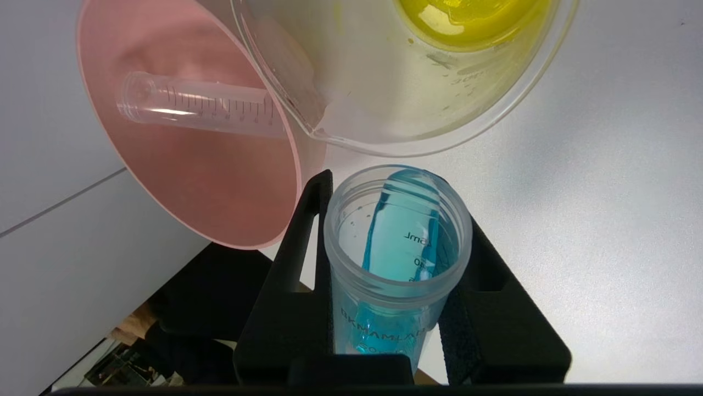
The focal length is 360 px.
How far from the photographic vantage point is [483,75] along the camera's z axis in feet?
0.57

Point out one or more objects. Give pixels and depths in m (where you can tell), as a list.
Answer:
- empty clear tube (203, 104)
- beaker (384, 99)
- pink bowl (208, 181): 0.253 m

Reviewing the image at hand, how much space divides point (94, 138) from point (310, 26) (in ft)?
0.79

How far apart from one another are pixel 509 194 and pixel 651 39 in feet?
0.30

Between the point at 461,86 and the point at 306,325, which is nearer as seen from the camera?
the point at 306,325

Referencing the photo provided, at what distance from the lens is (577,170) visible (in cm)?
17.8

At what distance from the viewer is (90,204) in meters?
0.36

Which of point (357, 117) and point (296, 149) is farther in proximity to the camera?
point (357, 117)

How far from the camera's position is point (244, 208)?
0.803ft

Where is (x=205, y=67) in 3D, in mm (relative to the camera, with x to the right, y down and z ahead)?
(-91, -81, 225)

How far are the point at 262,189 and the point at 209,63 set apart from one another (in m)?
0.09

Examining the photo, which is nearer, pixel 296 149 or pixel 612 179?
pixel 296 149

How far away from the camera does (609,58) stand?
14.8 cm

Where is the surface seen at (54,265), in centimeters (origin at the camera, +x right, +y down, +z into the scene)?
(-31.0, 7.4, 37.1)

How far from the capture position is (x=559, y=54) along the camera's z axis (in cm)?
15.5

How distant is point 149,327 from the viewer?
2.743 feet

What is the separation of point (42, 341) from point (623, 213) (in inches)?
23.82

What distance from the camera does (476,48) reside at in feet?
0.55
